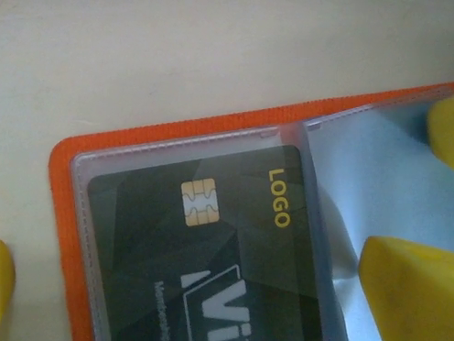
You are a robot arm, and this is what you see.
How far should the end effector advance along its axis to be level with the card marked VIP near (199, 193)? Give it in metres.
It's 0.009 metres.
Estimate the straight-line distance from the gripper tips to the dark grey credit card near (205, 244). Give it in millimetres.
Close to 6 millimetres.
